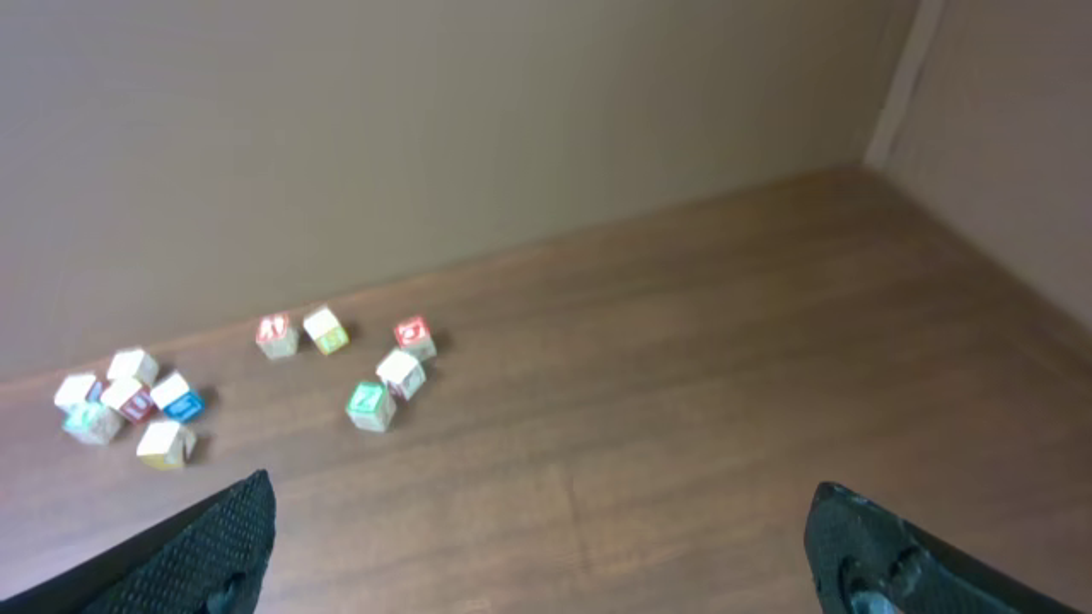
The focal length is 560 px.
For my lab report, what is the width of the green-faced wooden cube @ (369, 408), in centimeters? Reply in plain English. Somewhere near 3.8 centimetres.
